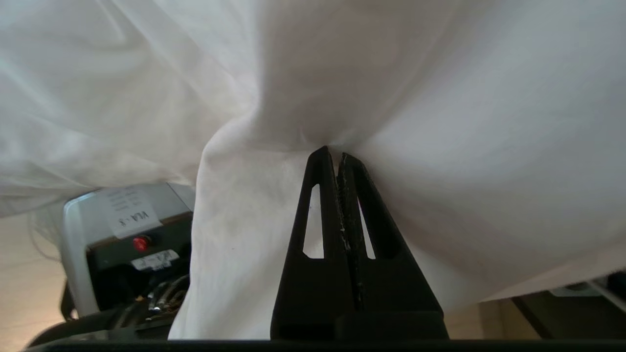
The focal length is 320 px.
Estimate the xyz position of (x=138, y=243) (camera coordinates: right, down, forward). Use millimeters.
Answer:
(-326, 124, 579)

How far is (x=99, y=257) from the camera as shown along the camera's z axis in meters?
0.607

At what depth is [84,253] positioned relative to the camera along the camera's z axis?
604mm

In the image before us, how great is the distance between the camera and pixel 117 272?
0.619m

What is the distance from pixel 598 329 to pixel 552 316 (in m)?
0.065

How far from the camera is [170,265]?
601 millimetres

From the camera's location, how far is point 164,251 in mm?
589

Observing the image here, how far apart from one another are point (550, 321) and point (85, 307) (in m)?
0.915

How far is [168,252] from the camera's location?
0.589 metres

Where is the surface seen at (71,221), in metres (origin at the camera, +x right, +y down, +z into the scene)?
(-0.462, 0.086, 0.592)

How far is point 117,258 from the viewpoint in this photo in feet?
1.979

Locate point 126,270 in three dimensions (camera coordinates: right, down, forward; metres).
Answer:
(-0.371, 0.186, 0.615)

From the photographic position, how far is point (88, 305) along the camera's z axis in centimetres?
63.1

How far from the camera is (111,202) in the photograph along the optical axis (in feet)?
1.860
